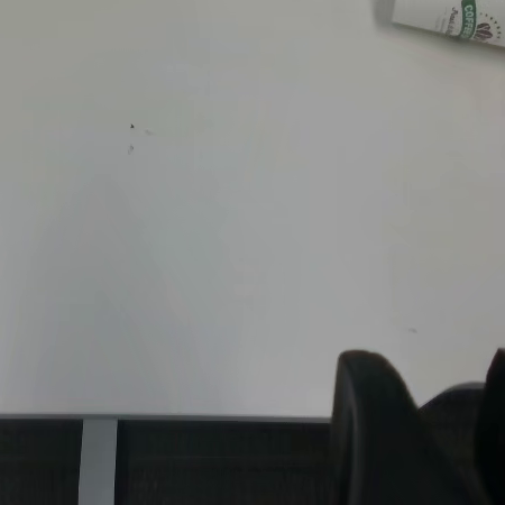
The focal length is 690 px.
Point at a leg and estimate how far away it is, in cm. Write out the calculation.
Position in the image: (99, 459)
Opposite edges: (81, 461), (115, 462)
Span in the image = √((115 - 81)² + (462 - 461)²) = 34 px
Real span ≈ 6.9 cm
Depth = focal length · real span / span in the image = 690 · 6.9 / 34 = 140.0 cm
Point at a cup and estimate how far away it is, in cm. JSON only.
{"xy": [468, 11], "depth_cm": 55.8}
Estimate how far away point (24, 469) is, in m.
1.370
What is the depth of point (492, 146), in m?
0.552
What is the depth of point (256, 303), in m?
0.500
